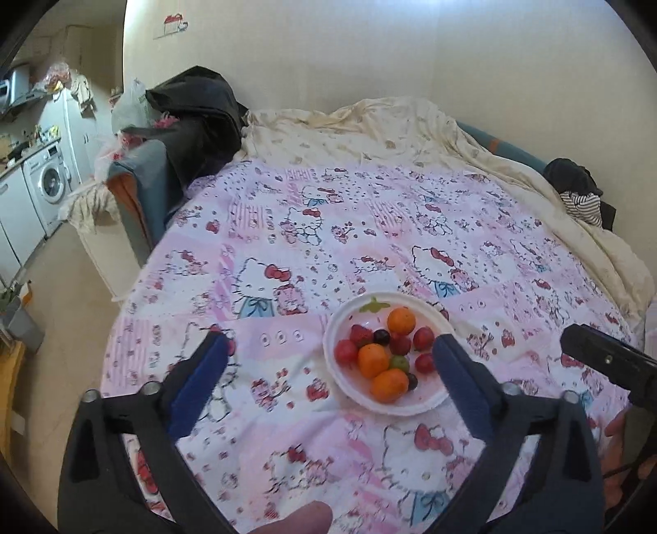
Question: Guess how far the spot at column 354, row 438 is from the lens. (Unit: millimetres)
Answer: 235

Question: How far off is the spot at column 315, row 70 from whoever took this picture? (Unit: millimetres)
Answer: 1201

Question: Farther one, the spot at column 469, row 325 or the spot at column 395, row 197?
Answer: spot at column 395, row 197

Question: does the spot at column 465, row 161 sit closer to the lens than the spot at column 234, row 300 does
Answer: No

